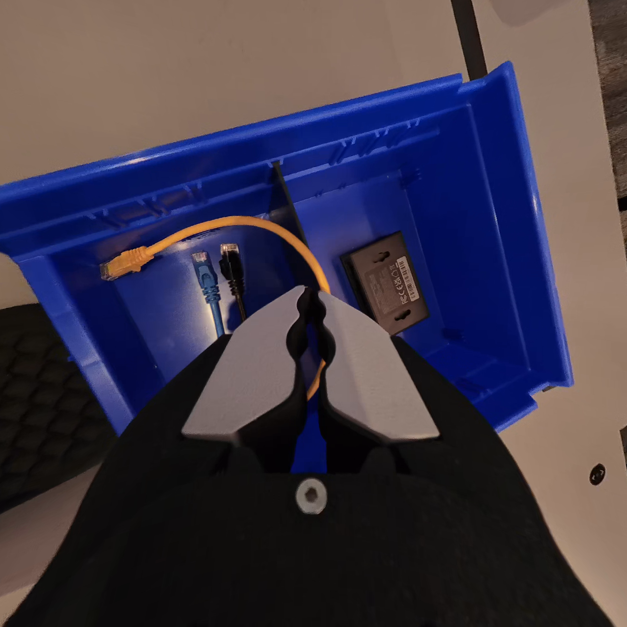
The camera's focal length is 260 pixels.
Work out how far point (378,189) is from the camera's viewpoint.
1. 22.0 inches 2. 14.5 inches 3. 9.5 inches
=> 3.
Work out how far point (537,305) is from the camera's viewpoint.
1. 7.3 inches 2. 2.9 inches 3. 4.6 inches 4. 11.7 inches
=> 1.
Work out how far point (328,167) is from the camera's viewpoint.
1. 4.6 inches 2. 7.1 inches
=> 2.
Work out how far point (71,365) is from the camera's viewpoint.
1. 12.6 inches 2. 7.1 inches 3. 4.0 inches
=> 2.
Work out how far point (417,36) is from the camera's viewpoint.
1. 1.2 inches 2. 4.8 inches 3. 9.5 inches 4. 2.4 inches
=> 3.
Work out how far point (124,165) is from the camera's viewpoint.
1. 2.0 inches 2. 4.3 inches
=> 2.
